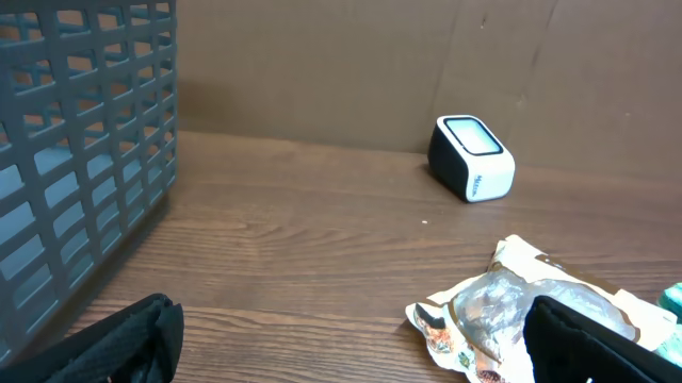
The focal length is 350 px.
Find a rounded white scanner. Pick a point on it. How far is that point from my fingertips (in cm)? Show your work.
Where the fingertips would meet: pixel (338, 315), depth ≈ 9.5 cm
Rounded white scanner: pixel (470, 159), depth ≈ 47.3 cm
Forward = object depth - fingertip depth = 47.3 - 9.5 = 37.8 cm
Right of the fingertips ≈ 17.6 cm
Down from the fingertips ≈ -8.0 cm
Total distance = √(forward² + right² + down²) = √(37.8² + 17.6² + (-8.0)²) = 42.5 cm
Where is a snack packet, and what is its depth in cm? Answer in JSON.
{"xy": [470, 317], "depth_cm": 28.4}
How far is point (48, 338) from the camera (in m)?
0.243
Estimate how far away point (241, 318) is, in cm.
28.7
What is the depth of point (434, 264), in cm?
37.2
